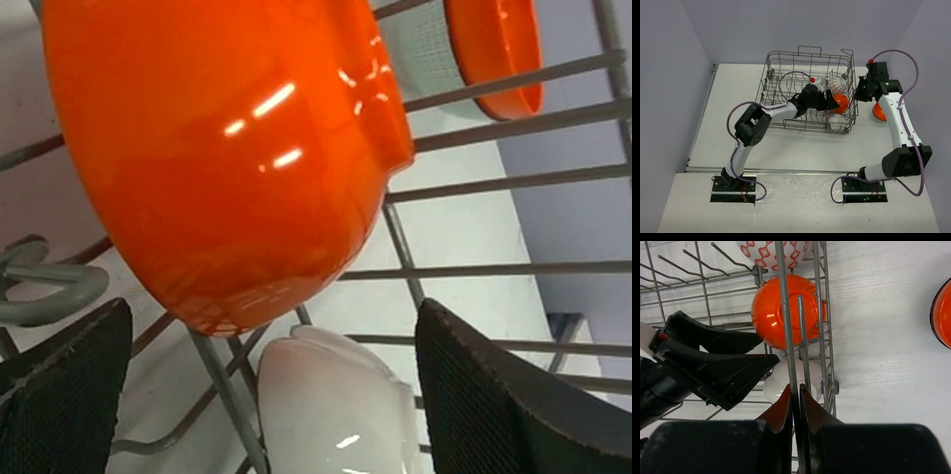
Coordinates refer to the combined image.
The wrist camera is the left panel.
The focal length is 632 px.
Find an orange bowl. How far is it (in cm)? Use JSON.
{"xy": [210, 107], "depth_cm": 12.3}
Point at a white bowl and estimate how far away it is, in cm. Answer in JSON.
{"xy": [340, 469], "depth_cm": 17.2}
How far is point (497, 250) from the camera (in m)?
0.476
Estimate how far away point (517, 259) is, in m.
0.507
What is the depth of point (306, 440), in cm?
17.1
